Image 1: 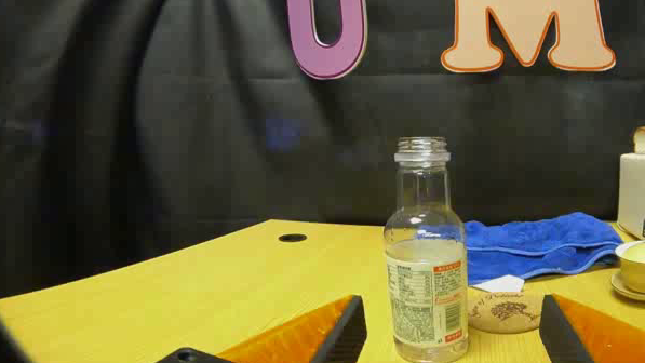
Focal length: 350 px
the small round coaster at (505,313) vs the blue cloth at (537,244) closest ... The small round coaster.
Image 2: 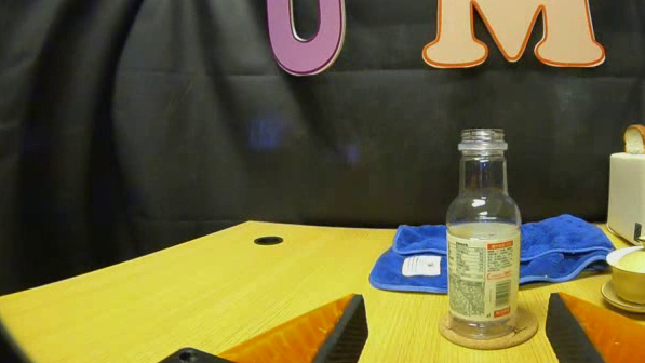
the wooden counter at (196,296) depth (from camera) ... 426 millimetres.
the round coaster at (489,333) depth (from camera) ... 256 millimetres.
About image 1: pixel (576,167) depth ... 522 millimetres.
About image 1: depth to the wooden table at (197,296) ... 430 millimetres.
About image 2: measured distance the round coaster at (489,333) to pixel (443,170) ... 400 millimetres.
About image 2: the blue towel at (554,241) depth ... 391 millimetres.
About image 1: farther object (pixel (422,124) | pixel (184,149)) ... Pixel (184,149).
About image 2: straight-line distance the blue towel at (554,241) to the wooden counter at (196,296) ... 501 millimetres.
